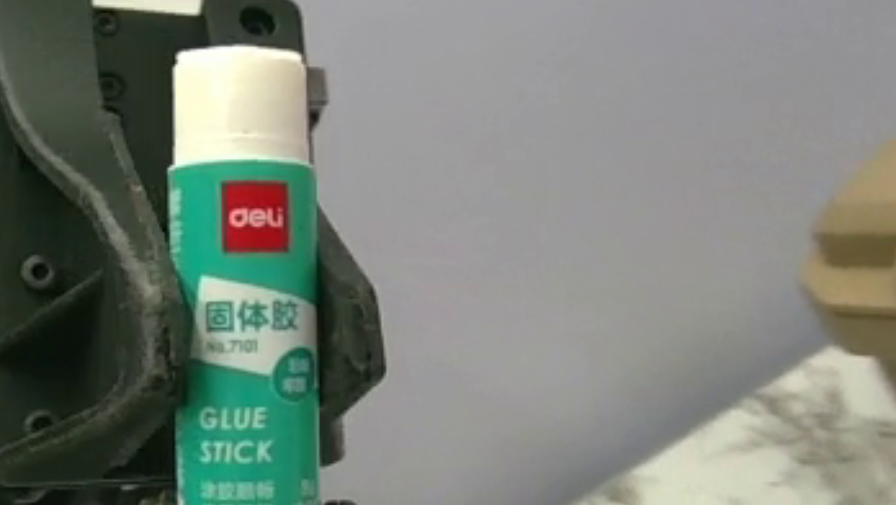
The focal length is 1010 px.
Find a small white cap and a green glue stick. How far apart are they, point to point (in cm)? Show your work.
Small white cap: pixel (238, 96), depth ≈ 13.0 cm
Green glue stick: pixel (238, 181), depth ≈ 12.8 cm
Difference in the image plane ≈ 1.1 cm
Depth difference = 13.0 - 12.8 = 0.2 cm
Total distance = sqrt(difference in the image plane^2 + depth difference^2) = sqrt(1.1^2 + 0.2^2) = 1.1 cm
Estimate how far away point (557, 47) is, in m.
0.662
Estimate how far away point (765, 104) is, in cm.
69.2
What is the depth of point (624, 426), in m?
0.770
